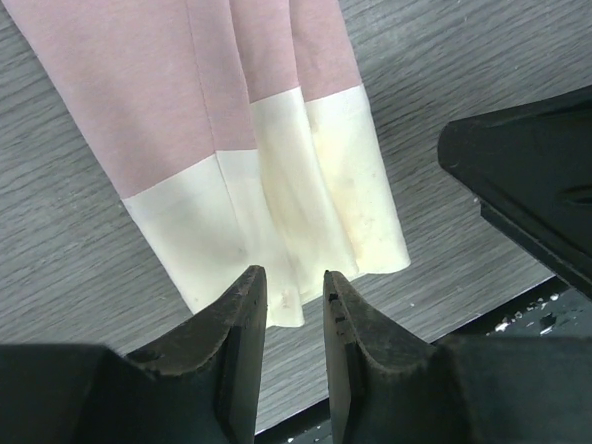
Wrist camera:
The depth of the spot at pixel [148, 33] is 134 millimetres.
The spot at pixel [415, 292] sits 191 millimetres from the camera.
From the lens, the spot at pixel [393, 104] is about 161 millimetres away.
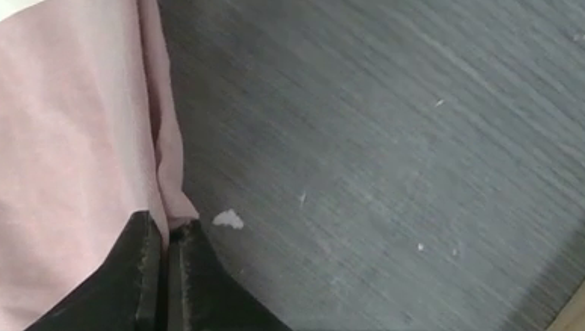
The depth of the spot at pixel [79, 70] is 208 millimetres.
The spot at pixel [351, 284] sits 243 millimetres from the camera.
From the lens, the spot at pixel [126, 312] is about 86 millimetres away.
